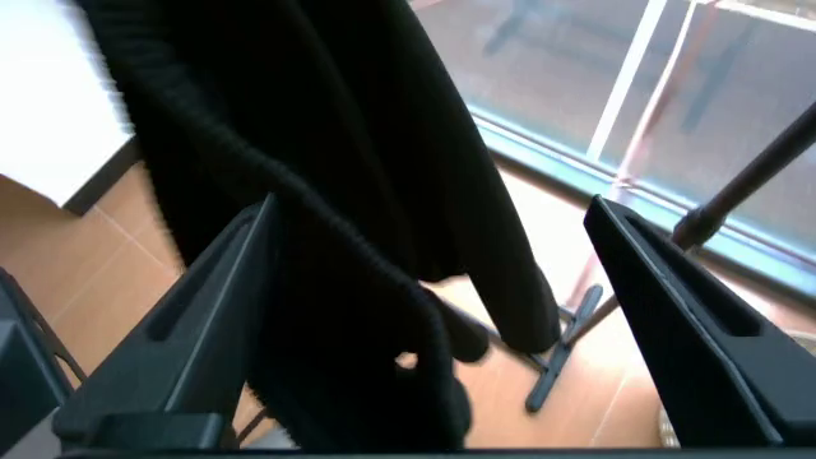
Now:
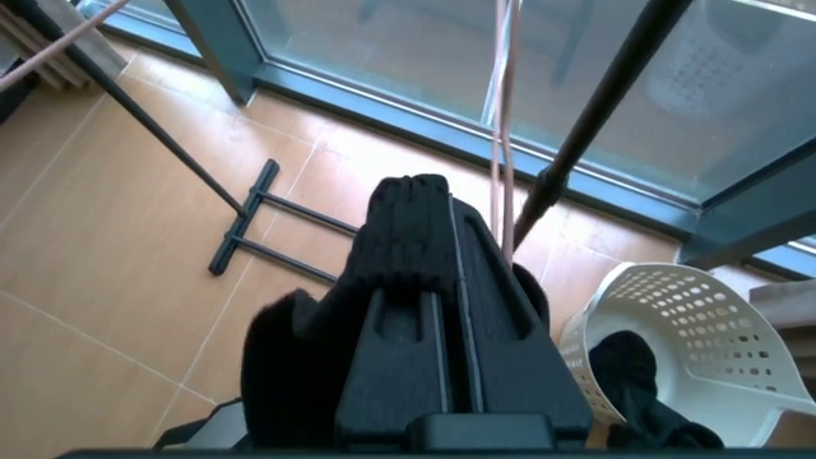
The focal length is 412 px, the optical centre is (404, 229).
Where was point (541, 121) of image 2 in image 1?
[666, 166]
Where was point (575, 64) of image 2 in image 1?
[716, 110]
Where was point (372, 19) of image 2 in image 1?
[504, 55]
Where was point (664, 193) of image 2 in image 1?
[810, 257]
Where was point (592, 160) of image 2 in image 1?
hidden
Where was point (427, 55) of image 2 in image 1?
[553, 91]
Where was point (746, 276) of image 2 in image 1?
out of view
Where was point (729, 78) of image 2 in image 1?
out of view
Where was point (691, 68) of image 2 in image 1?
out of view
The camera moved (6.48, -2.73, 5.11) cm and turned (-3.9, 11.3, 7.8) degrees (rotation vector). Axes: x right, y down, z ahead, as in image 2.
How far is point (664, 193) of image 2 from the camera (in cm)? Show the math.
Same point in image 1: (810, 257)
Lens distortion: small
Without the rotation = (810, 257) rotated by (3.9, -11.3, -7.8) degrees = (673, 185)
Shift in x = 673 - 664 = 9 px, too small to triangulate
Estimated depth: about 120.2 cm
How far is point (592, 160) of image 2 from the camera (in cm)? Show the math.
Same point in image 1: hidden, so can't triangulate
Estimated depth: about 123.3 cm
